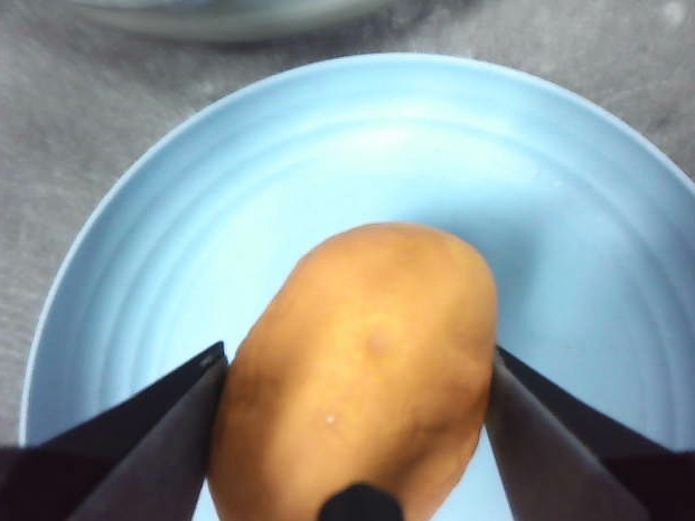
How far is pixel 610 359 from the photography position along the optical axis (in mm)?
149

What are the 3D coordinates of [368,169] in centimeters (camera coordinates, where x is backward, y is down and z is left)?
(-16.4, -3.0, -0.7)

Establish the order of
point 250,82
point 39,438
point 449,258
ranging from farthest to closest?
point 250,82, point 39,438, point 449,258

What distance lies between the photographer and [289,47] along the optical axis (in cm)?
18.1

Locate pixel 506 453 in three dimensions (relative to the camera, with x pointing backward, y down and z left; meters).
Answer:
(-0.109, 0.042, -0.034)

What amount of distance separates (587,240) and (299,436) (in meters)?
0.111

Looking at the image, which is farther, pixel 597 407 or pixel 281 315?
pixel 597 407

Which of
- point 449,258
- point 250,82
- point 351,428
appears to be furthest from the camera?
point 250,82

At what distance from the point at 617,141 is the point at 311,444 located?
11.9cm

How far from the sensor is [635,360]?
0.148m

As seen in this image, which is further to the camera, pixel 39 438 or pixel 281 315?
pixel 39 438

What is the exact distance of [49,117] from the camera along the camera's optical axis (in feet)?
0.604

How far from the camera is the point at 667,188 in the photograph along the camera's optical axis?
14.1 centimetres

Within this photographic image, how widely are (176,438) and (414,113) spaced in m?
0.115

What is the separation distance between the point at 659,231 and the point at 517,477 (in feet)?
0.285

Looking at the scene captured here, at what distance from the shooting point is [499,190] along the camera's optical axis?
0.526 feet

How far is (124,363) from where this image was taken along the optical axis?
15.7cm

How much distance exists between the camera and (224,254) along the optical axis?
0.163 metres

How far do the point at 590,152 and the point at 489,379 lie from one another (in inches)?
3.10

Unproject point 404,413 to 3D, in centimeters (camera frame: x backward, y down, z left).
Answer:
(-9.2, 2.8, -1.0)

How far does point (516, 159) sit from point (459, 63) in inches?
1.36

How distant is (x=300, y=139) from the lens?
161 mm

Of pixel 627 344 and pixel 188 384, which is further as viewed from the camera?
pixel 627 344
